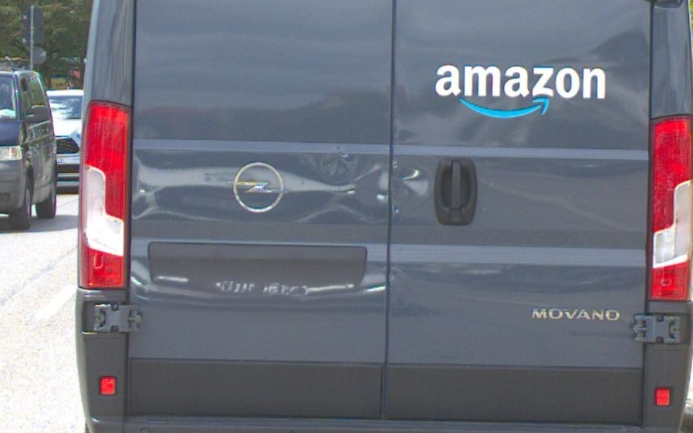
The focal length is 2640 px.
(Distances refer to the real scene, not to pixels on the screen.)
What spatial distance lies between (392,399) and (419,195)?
0.64 m

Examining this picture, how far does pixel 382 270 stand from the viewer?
826 centimetres

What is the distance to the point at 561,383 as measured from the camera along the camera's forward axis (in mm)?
8340

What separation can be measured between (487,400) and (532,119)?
2.91ft

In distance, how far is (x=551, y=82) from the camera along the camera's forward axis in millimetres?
8205

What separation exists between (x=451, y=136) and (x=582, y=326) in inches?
28.3

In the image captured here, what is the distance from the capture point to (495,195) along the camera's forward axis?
324 inches

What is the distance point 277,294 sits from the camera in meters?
8.35

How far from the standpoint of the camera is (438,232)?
27.1ft

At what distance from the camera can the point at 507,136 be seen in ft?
27.1

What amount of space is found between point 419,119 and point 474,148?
20 cm

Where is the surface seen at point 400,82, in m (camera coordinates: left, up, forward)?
(-0.17, 0.41, 8.22)

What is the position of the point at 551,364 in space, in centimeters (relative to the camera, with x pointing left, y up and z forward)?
(-64, -46, 829)

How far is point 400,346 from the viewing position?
8.27 m

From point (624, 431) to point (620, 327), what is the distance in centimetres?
33

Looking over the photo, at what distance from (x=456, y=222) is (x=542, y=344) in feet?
1.52

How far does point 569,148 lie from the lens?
8.26 meters

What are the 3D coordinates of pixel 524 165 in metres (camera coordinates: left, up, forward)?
(-0.55, 0.16, 8.23)
